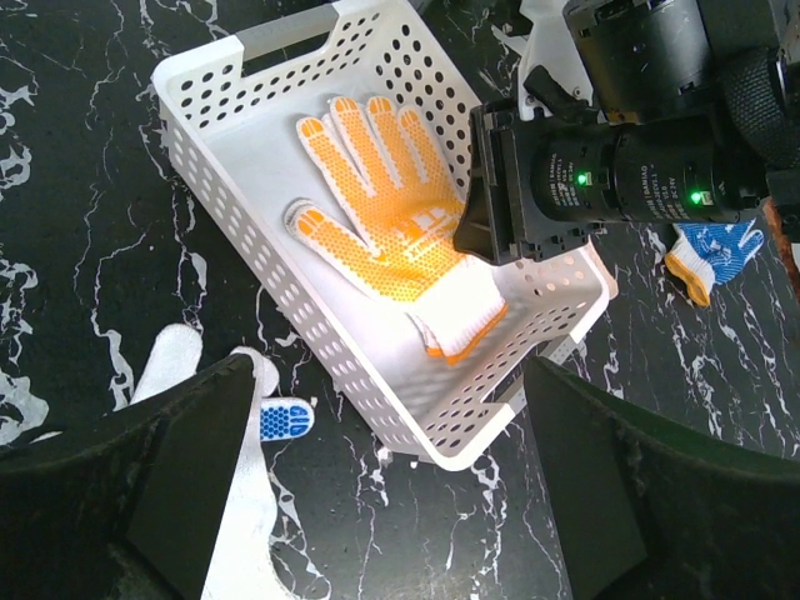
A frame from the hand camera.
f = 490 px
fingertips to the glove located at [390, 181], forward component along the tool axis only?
25.4 centimeters
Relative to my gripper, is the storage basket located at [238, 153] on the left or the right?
left
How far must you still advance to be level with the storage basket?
24.0 centimeters
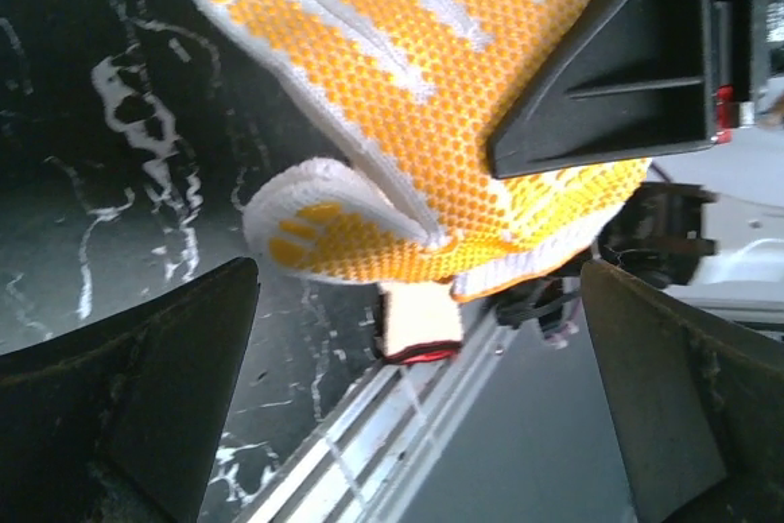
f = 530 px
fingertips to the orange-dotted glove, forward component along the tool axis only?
6.4 centimeters
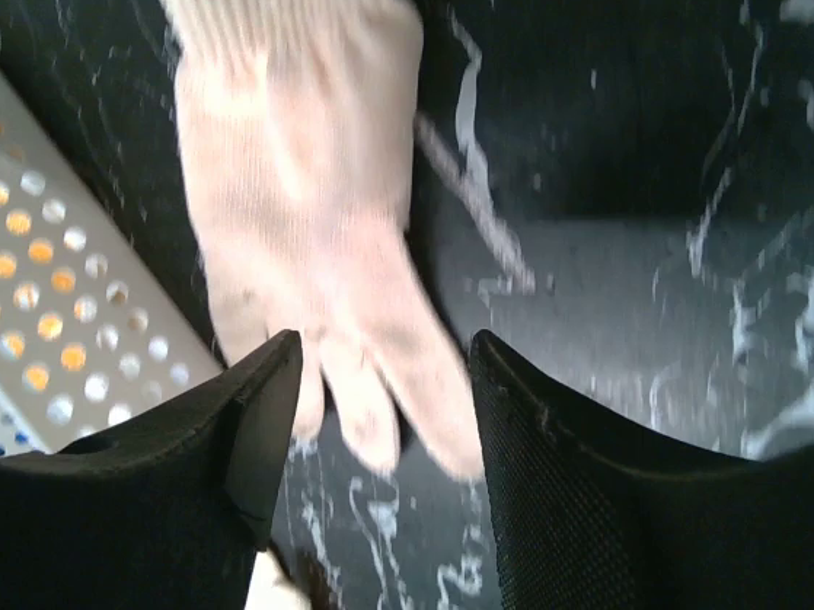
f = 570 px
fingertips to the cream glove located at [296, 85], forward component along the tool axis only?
7.2 centimeters
